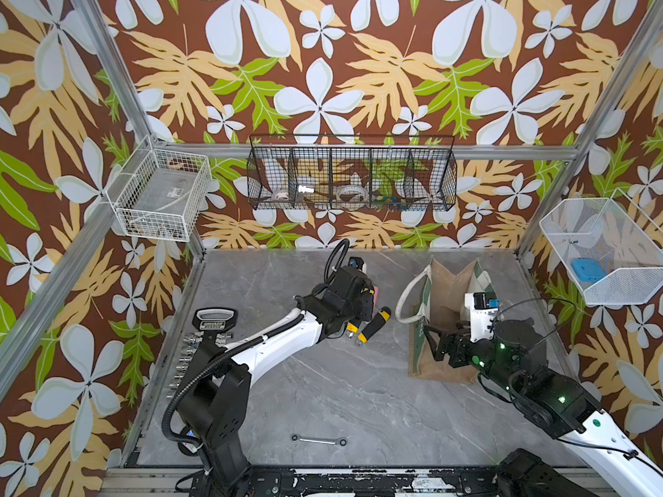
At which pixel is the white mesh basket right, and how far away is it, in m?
(613, 253), 0.833 m
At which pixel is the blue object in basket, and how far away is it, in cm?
(587, 270), 81.8 cm
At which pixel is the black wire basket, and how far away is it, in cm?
(379, 171), 97.9 cm
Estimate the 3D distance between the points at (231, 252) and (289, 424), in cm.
67.6
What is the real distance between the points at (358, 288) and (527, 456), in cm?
47.8
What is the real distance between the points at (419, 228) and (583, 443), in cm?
83.5
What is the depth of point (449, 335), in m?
0.616
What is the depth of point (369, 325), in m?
1.022
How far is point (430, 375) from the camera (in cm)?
91.1
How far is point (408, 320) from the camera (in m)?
0.841
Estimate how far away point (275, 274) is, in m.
1.158
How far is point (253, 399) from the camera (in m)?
0.883
